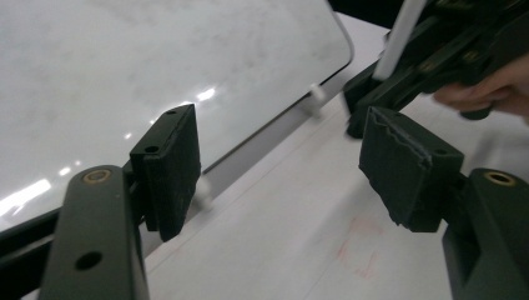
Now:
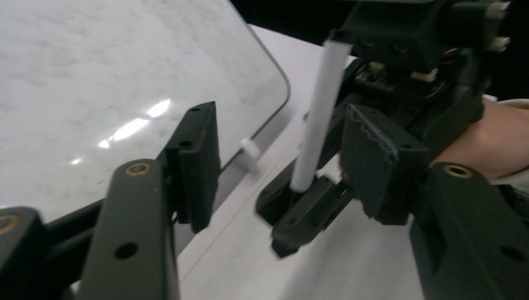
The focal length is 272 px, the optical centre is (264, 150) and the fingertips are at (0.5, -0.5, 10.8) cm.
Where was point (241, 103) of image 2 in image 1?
[312, 55]
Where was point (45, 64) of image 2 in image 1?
out of view
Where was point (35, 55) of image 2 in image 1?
out of view
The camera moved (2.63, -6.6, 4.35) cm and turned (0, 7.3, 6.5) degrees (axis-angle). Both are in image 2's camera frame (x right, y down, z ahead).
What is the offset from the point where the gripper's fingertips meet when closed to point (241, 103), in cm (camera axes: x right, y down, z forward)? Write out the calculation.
Match in image 1: (312, 55)
Lens distortion: small
Without the rotation = (312, 55) rotated by (0, -7.3, -6.5) degrees = (266, 53)
Parallax in y = 53 - 103 = -50 px
Pixels from centre = 53 - 150 = -97 px
Depth = (focal length * move down - pixels from centre * move ahead) / parallax = (272 * (-6.6) - (-97) * 4.35) / (-50) = (-1795.2 - (-421.95)) / (-50) = -1373.25 / (-50) = 27.5 cm
Right of the camera = (x - centre x) * depth / focal length = (241 - 264) * 27.5 / 272 = -2.3 cm
Down from the camera = (y - centre y) * depth / focal length = (103 - 150) * 27.5 / 272 = -4.8 cm
Offset = (right, down, depth) - fingertips = (-2.3, -4.8, 27.5) - (0.5, -0.5, 10.8) = (-2.8, -4.3, 16.7) cm
Between the fingers? no
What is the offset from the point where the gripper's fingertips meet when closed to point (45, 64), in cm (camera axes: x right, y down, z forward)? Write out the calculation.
Match in image 1: out of view, so can't triangulate
Depth by eye ~ 18.3 cm
Right of the camera ~ -14.9 cm
Down from the camera ~ -5.8 cm
Offset = (right, down, depth) - fingertips = (-14.9, -5.8, 18.3) - (0.5, -0.5, 10.8) = (-15.4, -5.3, 7.5) cm
Between the fingers? no
